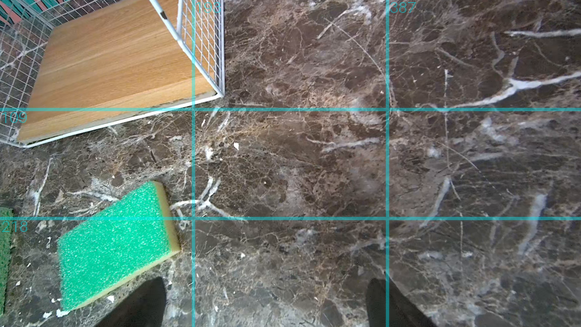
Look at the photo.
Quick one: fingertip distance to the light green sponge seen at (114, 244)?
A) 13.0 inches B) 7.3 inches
B
